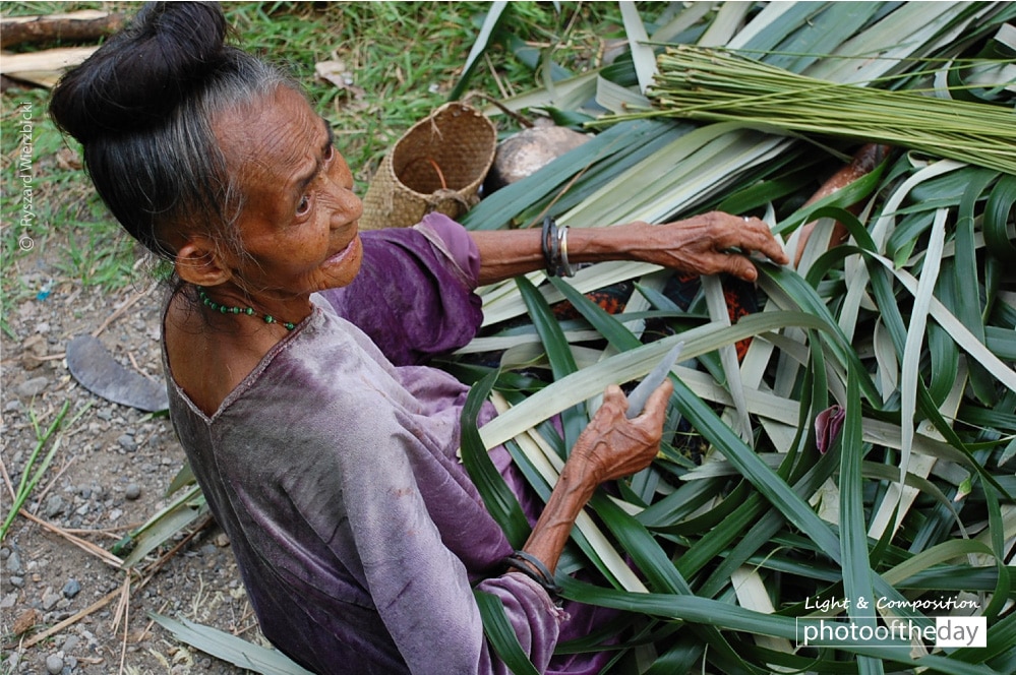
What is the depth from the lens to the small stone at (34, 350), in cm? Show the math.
Edge pixels: (36, 334), (30, 370)
Actual span across the line of sight: about 10.5 cm
Span in pixels = sqrt((36 - 30)^2 + (370 - 334)^2) = 36 px
Focal length: about 940 px
Distance = focal length * actual span / span in pixels = 940 * 10.5 / 36 = 274.2 cm
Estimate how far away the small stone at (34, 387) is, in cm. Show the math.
Edge pixels: (17, 394), (48, 380)
Actual span across the line of sight: about 9.5 cm
Span in pixels = sqrt((48 - 17)^2 + (394 - 380)^2) = 34 px
Distance = focal length * actual span / span in pixels = 940 * 9.5 / 34 = 262.6 cm
